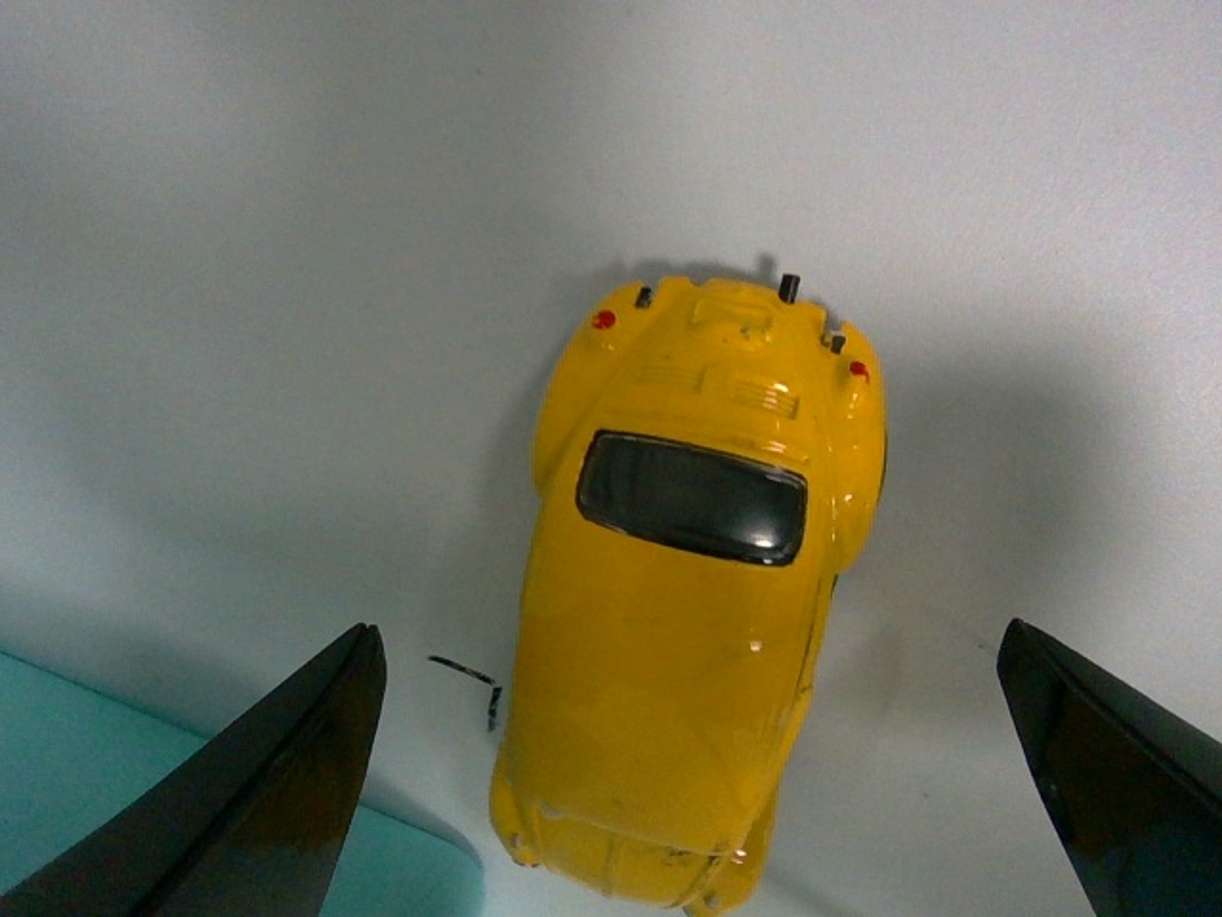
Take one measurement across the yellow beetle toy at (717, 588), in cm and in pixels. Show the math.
Real span ≈ 3.6 cm
Opposite edges: (531, 539), (828, 618)
Apparent span = √((828 − 531)² + (618 − 539)²) = 307 px
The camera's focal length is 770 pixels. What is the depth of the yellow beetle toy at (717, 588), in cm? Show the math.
Distance = focal length × real span ÷ apparent span = 770 × 3.6 ÷ 307 = 9.0 cm
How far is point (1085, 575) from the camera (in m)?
0.107
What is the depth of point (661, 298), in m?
0.092
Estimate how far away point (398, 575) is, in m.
0.138
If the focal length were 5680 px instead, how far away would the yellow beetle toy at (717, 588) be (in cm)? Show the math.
Distance = focal length × real span ÷ apparent span = 5680 × 3.6 ÷ 307 = 66.6 cm
